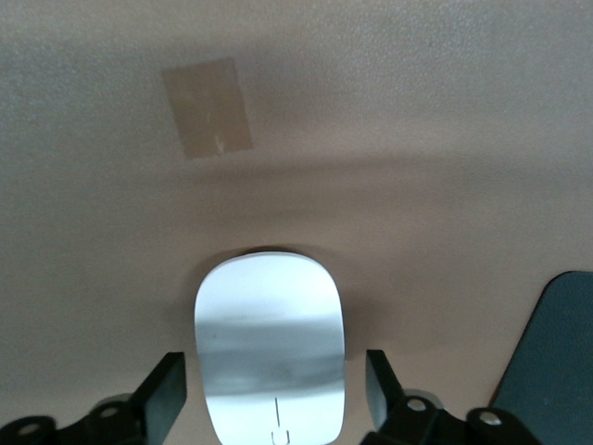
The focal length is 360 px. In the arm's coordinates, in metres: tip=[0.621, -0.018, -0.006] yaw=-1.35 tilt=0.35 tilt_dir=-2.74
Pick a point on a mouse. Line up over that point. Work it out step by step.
Mouse: at (269, 325)
Where the gripper would land: (276, 362)
Gap right in the picture ≈ -0.002 m
Gap up in the picture ≈ 0.029 m
Picture right, in the arm's axes = (cos(yaw), sin(yaw)) = (cos(-1.35), sin(-1.35)) = (0.219, -0.976)
Picture up, in the arm's axes = (-sin(yaw), cos(yaw)) = (0.976, 0.219)
Move = gap right × picture right + gap up × picture up = -0.002 × (0.219, -0.976) + 0.029 × (0.976, 0.219) = (0.028, 0.008) m
Goal = tip + move = (0.621, -0.018) + (0.028, 0.008) = (0.649, -0.010) m
Length of the move = √(0.028² + 0.008²) = 0.029 m
Lined up to begin with (within 0.02 m)? 0.029 ≥ 0.02, so no
